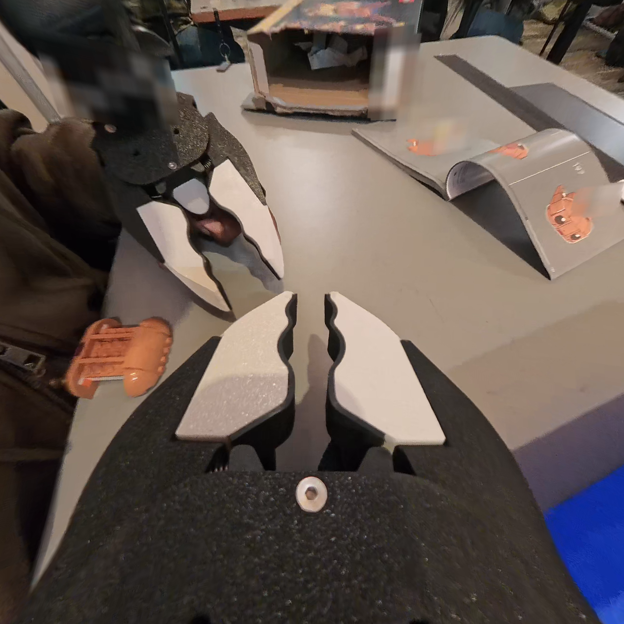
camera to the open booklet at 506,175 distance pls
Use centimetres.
24.7

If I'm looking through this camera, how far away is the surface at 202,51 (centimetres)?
141.0

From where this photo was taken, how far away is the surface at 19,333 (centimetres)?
17.5

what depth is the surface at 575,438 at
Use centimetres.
17.3

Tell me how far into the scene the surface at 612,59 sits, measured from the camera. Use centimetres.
257.8

